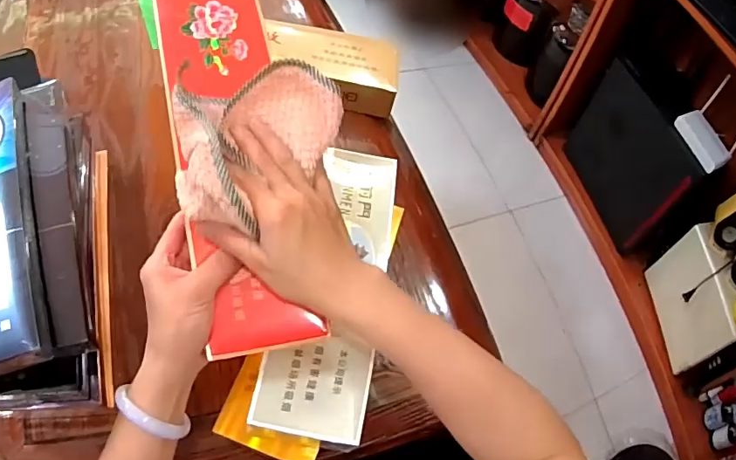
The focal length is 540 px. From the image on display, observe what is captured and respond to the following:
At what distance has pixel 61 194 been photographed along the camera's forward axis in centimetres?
39.4

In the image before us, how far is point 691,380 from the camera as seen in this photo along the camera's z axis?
122.0cm

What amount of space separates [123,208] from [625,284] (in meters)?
1.30

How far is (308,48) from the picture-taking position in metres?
0.62

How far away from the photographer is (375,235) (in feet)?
1.56

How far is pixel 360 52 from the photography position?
628 millimetres

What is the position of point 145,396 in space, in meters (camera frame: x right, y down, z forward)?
(-0.156, 0.124, 0.353)

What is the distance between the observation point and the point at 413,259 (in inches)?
22.24

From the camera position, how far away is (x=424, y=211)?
0.61 meters

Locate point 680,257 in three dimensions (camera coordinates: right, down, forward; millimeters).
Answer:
(831, 76, 1227)

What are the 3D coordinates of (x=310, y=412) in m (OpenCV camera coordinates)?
(-0.038, 0.138, 0.389)

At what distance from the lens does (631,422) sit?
1230mm

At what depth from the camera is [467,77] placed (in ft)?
5.58
